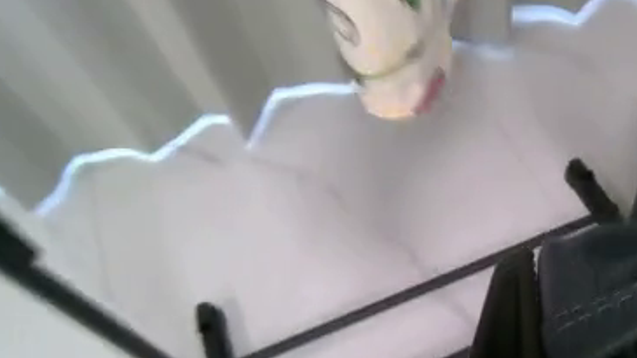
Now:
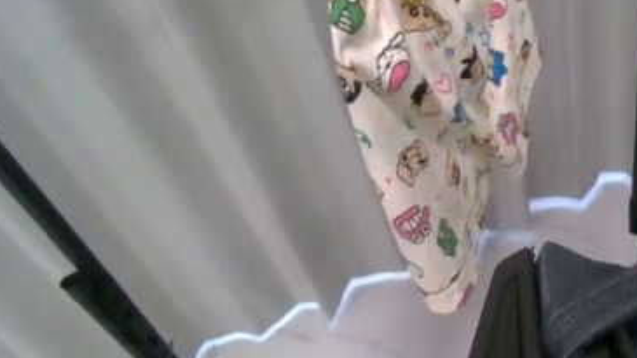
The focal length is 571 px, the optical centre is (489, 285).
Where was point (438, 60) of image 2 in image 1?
out of view
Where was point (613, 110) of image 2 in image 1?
out of view
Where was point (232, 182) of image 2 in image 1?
out of view
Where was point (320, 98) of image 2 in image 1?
out of view
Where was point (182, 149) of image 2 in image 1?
out of view
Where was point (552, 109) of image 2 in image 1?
out of view
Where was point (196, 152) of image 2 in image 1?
out of view
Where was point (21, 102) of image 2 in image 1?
out of view
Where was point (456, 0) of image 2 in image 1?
out of view
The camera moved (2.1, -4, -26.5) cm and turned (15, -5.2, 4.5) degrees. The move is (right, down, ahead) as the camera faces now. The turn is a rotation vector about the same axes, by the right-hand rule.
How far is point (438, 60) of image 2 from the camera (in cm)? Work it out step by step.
Same point in image 1: out of view, so can't triangulate
Estimated depth ≈ 54.4 cm
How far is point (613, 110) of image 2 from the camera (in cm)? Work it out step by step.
Same point in image 1: out of view, so can't triangulate
Estimated depth ≈ 155.9 cm
